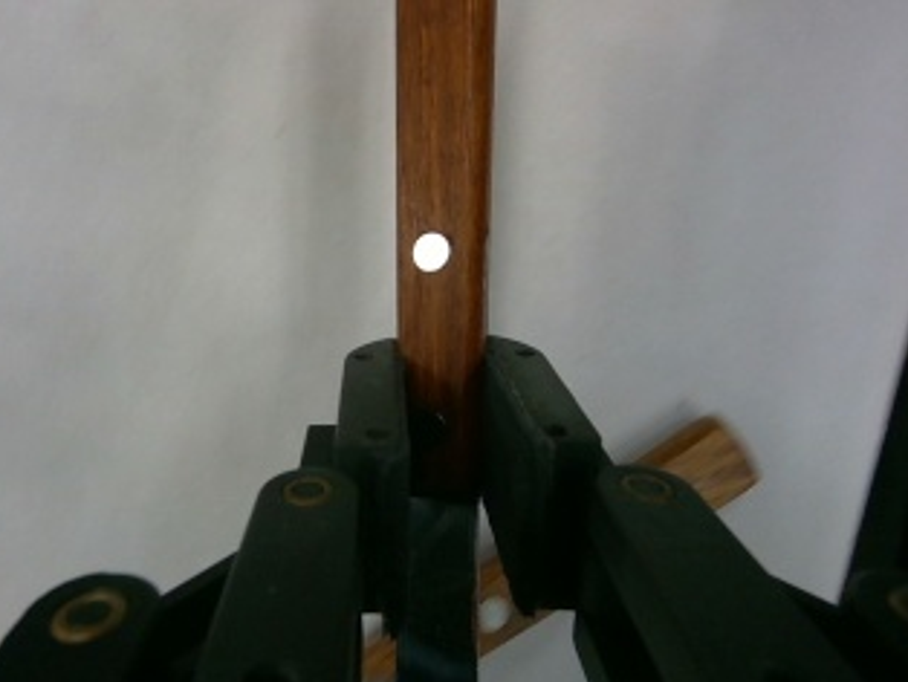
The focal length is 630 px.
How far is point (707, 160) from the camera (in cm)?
13.5
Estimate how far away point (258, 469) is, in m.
0.133
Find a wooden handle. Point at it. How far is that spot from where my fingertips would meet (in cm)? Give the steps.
Where the fingertips would meet: pixel (440, 389), depth ≈ 11.4 cm
Wooden handle: pixel (426, 197), depth ≈ 8.2 cm
Ahead = object depth - fingertip depth = 8.2 - 11.4 = -3.2 cm
Right of the fingertips ≈ -0.4 cm
Down from the fingertips ≈ -2.7 cm
Distance = √(ahead² + right² + down²) = √((-3.2)² + (-0.4)² + (-2.7)²) = 4.2 cm
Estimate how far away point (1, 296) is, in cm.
13.4
